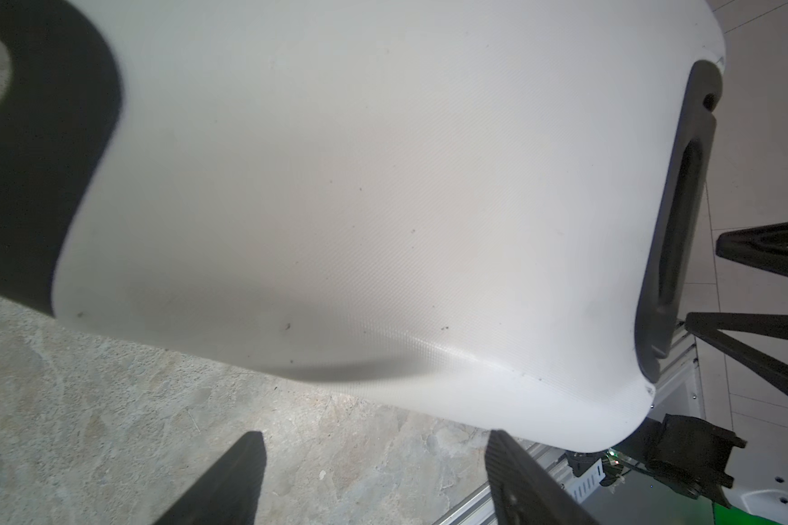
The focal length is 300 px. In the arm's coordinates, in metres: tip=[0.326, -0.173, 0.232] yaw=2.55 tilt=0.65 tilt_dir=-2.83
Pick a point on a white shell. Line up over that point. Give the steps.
White shell: at (355, 195)
Where the gripper would land: (373, 426)
Gap right in the image: about -0.006 m
Gap up in the image: about 0.070 m
Image right, in the arm's axes = (cos(yaw), sin(yaw)) = (cos(2.55), sin(2.55)) = (-0.830, 0.558)
Image up, in the arm's axes = (-sin(yaw), cos(yaw)) = (-0.558, -0.830)
Move = gap right * image right + gap up * image up = -0.006 * (-0.830, 0.558) + 0.070 * (-0.558, -0.830) = (-0.034, -0.061) m
Target = tip + move = (0.326, -0.173) + (-0.034, -0.061) = (0.292, -0.234) m
Distance to move = sqrt((-0.034)^2 + (-0.061)^2) = 0.070 m
Lined up already (within 0.02 m)? 0.070 >= 0.02, so no
